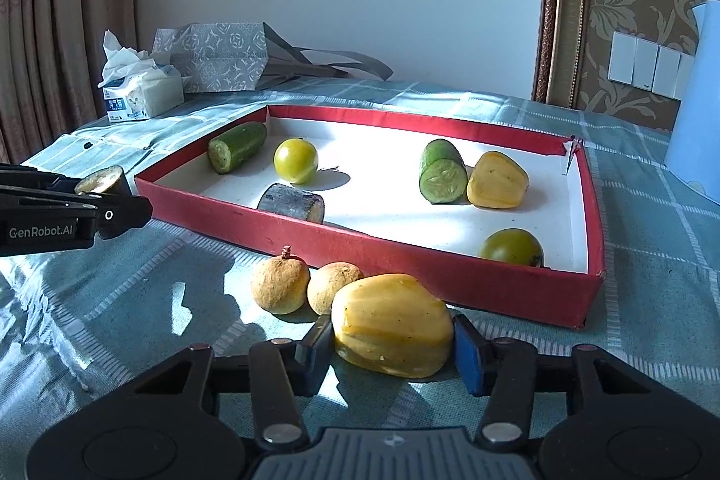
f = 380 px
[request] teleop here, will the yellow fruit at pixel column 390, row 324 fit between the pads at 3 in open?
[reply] Yep
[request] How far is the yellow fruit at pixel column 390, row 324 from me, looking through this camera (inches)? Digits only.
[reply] 4.9
